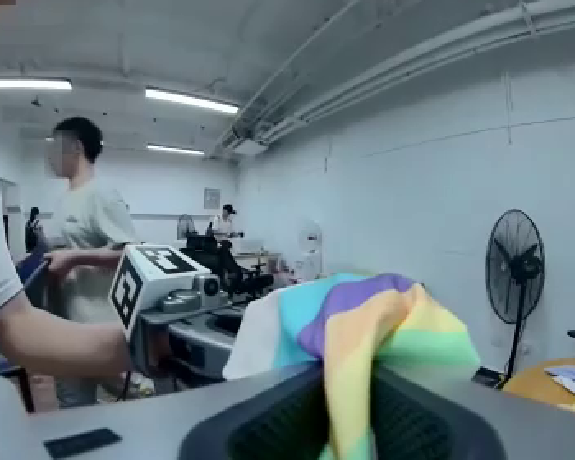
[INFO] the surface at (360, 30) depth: 2.2 m
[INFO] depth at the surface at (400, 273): 2.3 m
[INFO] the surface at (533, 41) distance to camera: 1.1 m
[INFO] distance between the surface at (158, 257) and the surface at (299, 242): 3.5 m
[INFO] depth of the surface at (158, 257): 0.3 m
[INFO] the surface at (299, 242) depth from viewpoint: 3.7 m
